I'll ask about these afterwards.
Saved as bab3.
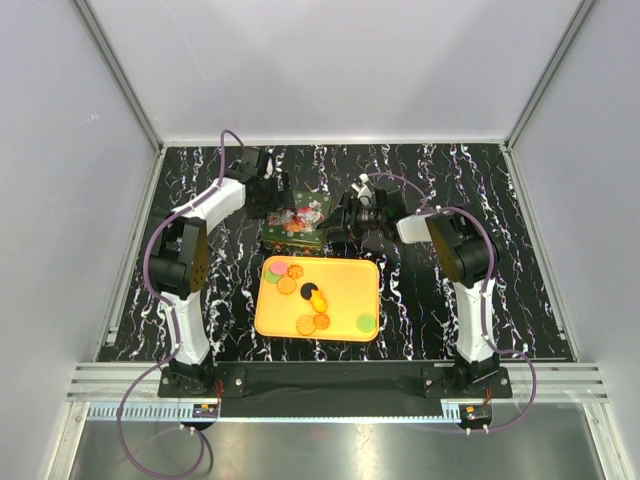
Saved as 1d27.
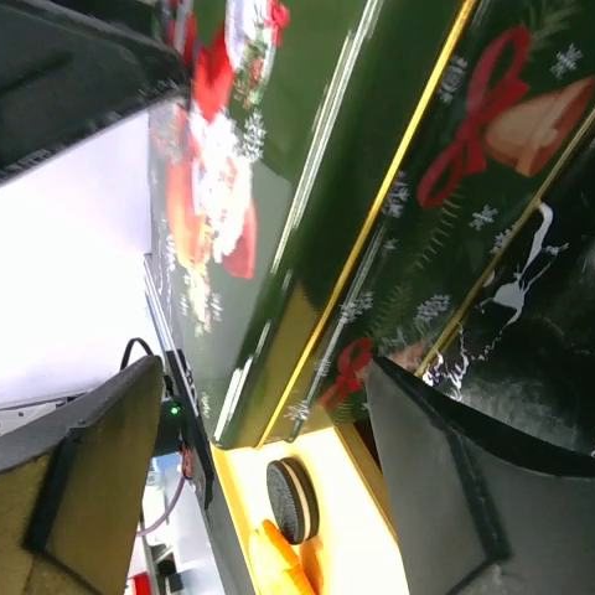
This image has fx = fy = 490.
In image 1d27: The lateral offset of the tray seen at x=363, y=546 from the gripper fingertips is 4.4 centimetres right.
